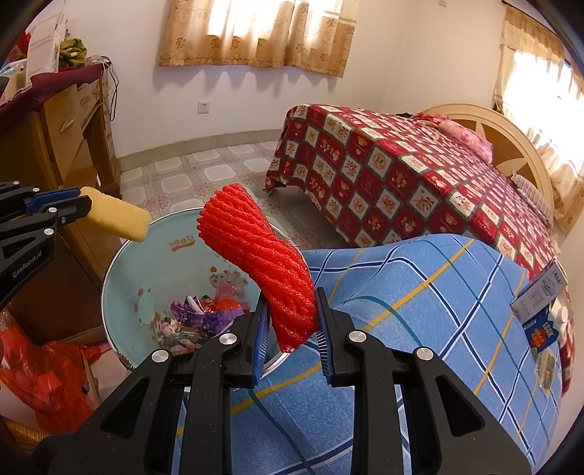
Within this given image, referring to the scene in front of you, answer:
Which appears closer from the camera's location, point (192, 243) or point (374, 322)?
point (374, 322)

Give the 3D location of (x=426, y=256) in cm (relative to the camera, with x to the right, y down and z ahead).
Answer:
(19.2, 2.3, 27.2)

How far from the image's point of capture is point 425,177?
1.842 ft

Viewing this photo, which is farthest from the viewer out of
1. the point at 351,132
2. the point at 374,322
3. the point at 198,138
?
the point at 198,138

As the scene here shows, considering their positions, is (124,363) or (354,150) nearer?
(124,363)

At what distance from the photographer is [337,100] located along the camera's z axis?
76.36 inches

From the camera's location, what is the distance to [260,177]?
143.6 cm

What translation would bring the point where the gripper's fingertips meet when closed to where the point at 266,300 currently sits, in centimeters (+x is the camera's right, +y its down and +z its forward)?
(-1.2, -0.7, -2.3)

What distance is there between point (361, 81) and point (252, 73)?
127.0cm

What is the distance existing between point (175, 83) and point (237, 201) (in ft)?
5.042

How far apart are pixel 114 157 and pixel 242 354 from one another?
155.1cm

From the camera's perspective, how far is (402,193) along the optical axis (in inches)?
25.48

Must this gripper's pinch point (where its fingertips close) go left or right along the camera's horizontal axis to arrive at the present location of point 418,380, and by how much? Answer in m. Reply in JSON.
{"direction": "right", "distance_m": 0.039}

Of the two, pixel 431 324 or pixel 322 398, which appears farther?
pixel 431 324

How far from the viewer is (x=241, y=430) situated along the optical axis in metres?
0.146

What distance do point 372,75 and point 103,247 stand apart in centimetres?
271.7

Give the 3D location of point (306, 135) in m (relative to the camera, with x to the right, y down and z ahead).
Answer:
(0.080, -0.462, 0.924)

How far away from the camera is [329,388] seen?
152mm

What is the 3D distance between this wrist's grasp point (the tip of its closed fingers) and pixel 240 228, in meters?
0.052

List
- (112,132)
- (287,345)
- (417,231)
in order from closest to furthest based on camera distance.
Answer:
(287,345), (417,231), (112,132)

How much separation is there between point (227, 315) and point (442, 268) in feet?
0.984

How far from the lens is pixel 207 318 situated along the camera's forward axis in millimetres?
275

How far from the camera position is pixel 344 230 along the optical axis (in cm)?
92.6

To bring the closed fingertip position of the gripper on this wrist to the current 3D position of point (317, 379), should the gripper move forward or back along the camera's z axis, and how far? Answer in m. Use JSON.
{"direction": "forward", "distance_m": 0.034}

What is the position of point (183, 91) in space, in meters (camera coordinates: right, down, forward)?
(-0.710, -0.995, 1.152)

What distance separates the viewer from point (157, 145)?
133.1cm

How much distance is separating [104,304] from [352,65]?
8.143 feet
